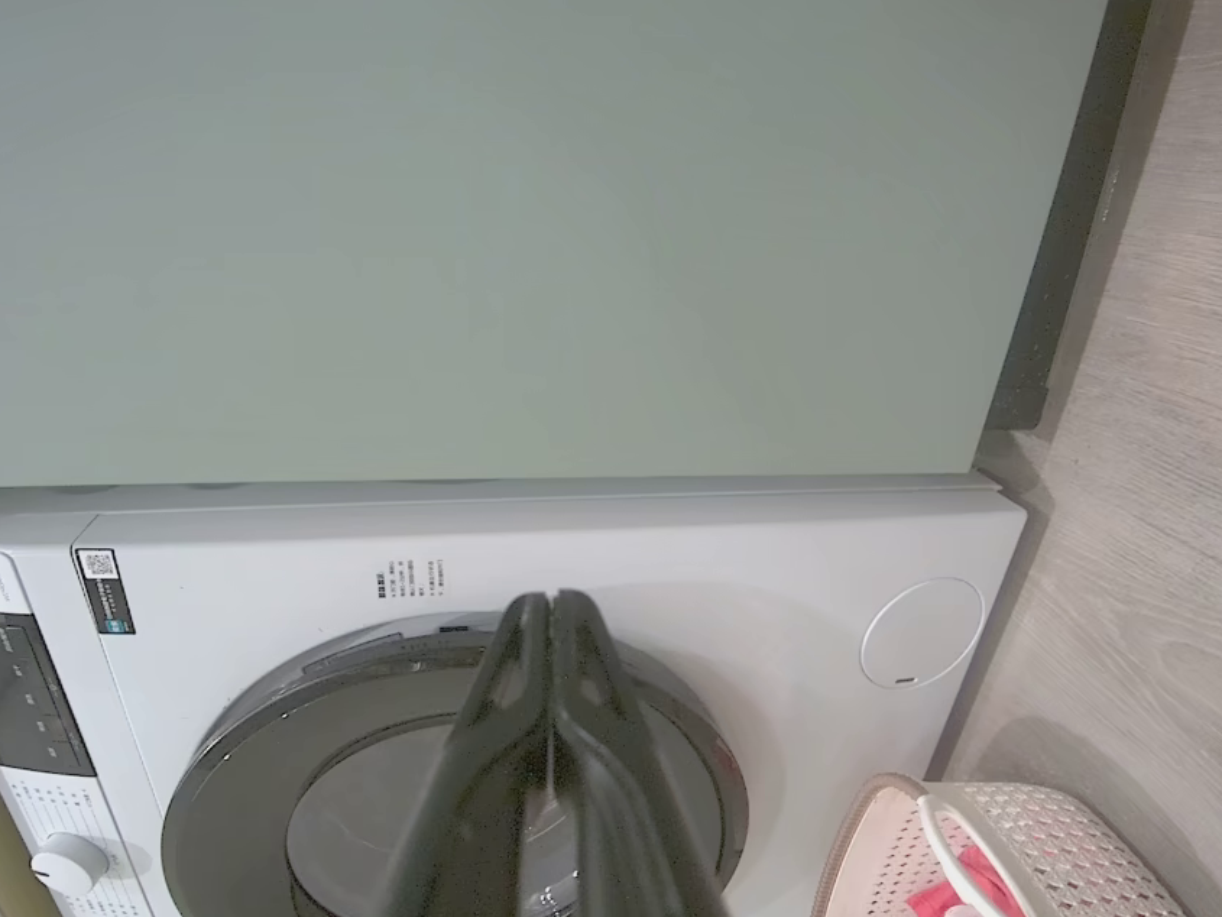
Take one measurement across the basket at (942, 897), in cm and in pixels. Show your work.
True size ≈ 28.4 cm
Edge pixels: (816, 897), (1173, 897)
Apparent size = 1173 − 816 = 357 px
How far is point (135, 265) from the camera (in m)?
0.405
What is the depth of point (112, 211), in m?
0.392
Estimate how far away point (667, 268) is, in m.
0.451
